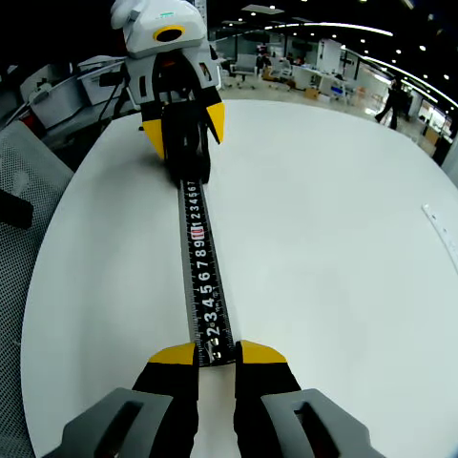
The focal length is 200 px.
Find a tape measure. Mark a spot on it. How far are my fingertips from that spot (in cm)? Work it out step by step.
Where the fingertips would meet: at (223, 335), depth ≈ 12.5 cm
Tape measure: at (208, 312), depth ≈ 12.8 cm
Ahead = object depth - fingertip depth = 12.8 - 12.5 = 0.3 cm
Right of the fingertips ≈ -1.0 cm
Down from the fingertips ≈ -1.6 cm
Straight-line distance = √(ahead² + right² + down²) = √(0.3² + (-1.0)² + (-1.6)²) = 1.9 cm
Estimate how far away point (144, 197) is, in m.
0.212
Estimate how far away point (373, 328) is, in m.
0.123
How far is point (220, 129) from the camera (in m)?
0.200
